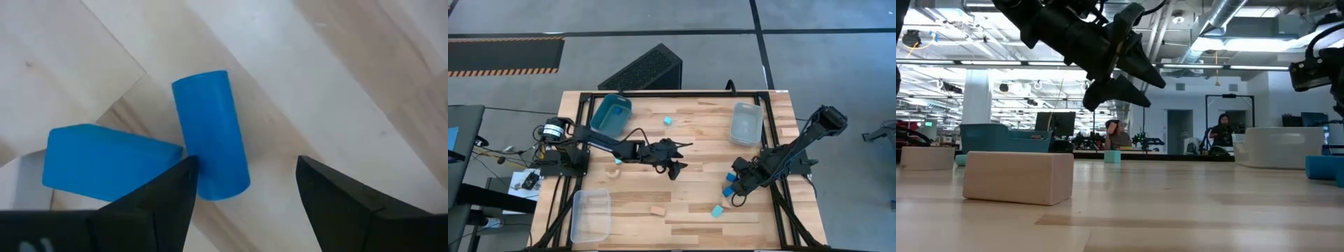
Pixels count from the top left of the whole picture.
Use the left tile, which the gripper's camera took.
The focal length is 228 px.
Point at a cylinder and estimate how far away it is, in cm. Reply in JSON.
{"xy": [210, 132], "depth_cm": 10.9}
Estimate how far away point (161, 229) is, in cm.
6.3
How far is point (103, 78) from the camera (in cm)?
13.3
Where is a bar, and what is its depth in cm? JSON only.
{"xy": [104, 164], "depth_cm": 11.1}
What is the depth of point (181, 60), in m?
0.131
